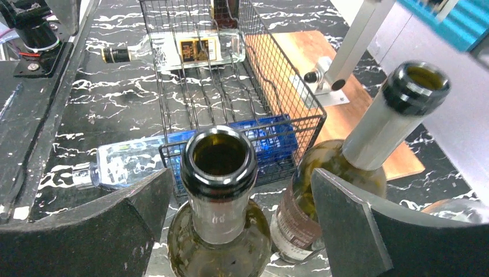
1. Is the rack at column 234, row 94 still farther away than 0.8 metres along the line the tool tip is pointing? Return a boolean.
False
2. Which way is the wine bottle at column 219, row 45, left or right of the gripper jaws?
The side of the gripper that the wine bottle at column 219, row 45 is on is the left.
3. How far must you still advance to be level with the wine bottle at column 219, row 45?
Looking down the gripper's axis, the fingertips are behind the wine bottle at column 219, row 45 by 399 millimetres.
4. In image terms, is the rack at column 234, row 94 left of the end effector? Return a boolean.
True
